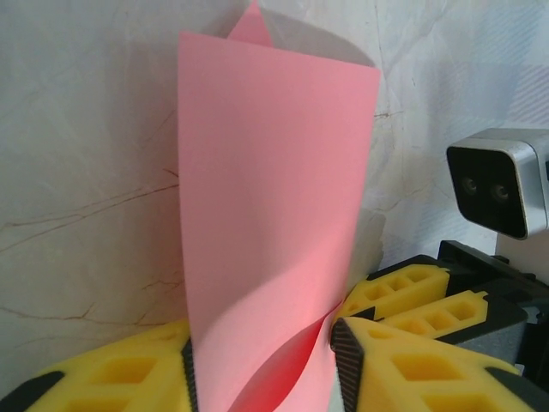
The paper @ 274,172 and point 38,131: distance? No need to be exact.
The 3D distance between the paper @ 274,172 and point 38,131 comes to 58 millimeters.
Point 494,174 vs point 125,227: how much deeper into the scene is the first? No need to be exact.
The front-to-back separation from point 125,227 back to point 494,174 is 66 millimeters.
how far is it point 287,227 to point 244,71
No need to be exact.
In the real scene, point 287,227 and point 244,71 are separated by 49 millimeters, point to point.
